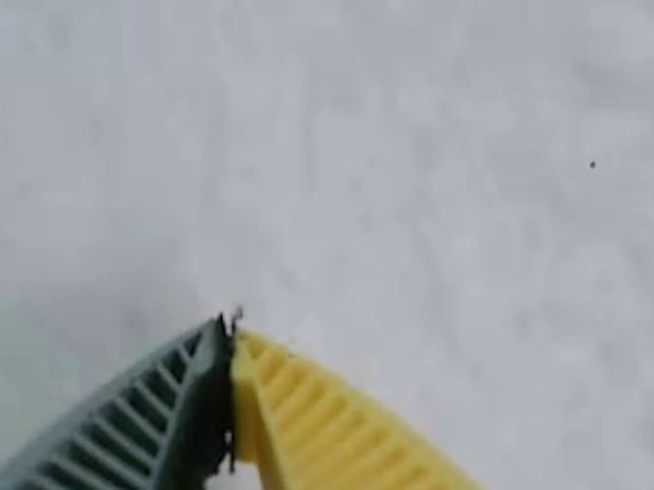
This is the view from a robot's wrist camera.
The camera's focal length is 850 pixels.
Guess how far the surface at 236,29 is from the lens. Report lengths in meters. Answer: 0.150 m
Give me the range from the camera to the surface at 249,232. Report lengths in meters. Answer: 0.145 m
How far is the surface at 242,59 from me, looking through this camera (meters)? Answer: 0.149 m
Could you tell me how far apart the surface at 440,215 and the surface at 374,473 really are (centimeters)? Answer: 5.6 cm
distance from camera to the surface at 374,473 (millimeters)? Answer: 101 mm
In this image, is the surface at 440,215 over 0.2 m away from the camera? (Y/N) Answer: N
